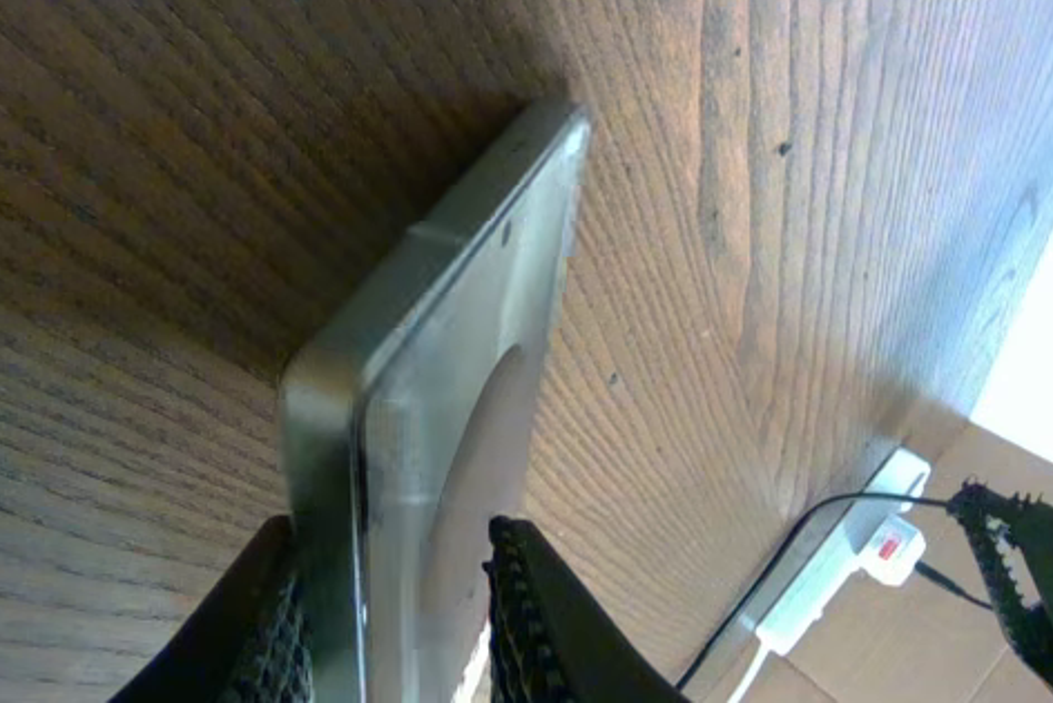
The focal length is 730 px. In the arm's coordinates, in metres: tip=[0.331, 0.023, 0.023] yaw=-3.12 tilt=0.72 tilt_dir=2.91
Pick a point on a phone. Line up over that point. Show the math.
Phone: pixel (442, 382)
Where the gripper would land: (399, 539)
Offset right in the picture ≈ 0.012 m
Offset up in the picture ≈ 0.017 m
Picture right, in the arm's axes = (cos(yaw), sin(yaw)) = (cos(-3.12), sin(-3.12)) = (-1.000, -0.022)
Picture up, in the arm's axes = (-sin(yaw), cos(yaw)) = (0.022, -1.000)
Move = offset right × picture right + offset up × picture up = 0.012 × (-1.000, -0.022) + 0.017 × (0.022, -1.000) = (-0.012, -0.017) m
New position = tip + move = (0.331, 0.023) + (-0.012, -0.017) = (0.319, 0.006) m
Length of the move = √((-0.012)² + (-0.017)²) = 0.021 m
Lined up already (within 0.02 m)? 0.021 ≥ 0.02, so no
